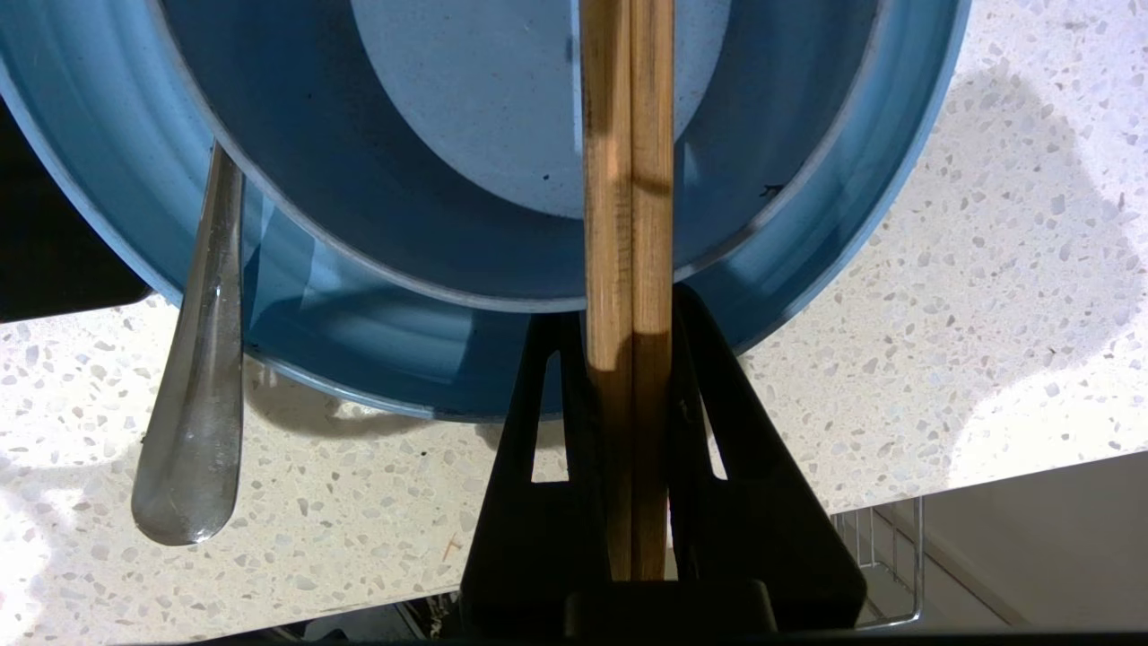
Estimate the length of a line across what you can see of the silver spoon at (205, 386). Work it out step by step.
Real size ≈ 7.4 cm
Opposite edges: (174, 546), (242, 200)
Size in pixels = √((242 - 174)² + (546 - 200)²) = 353 px
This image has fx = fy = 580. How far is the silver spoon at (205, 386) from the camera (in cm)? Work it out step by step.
Distance from the camera = focal length × real size / size in pixels = 580 × 7.4 / 353 = 12.2 cm
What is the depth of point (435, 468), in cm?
17.0
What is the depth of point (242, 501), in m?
0.168
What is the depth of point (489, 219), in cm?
14.2
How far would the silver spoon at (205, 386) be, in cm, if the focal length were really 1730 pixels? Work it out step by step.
Distance from the camera = focal length × real size / size in pixels = 1730 × 7.4 / 353 = 36.3 cm
